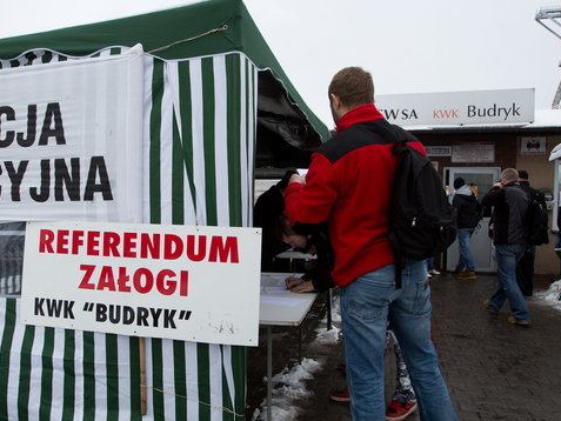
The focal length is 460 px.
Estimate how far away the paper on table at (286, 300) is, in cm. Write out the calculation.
Opposite edges: (260, 300), (306, 301)
Real size: about 32.2 cm
Size in pixels = sqrt((306 - 260)^2 + (301 - 300)^2) = 46 px
Depth = focal length * real size / size in pixels = 460 * 32.2 / 46 = 322.0 cm
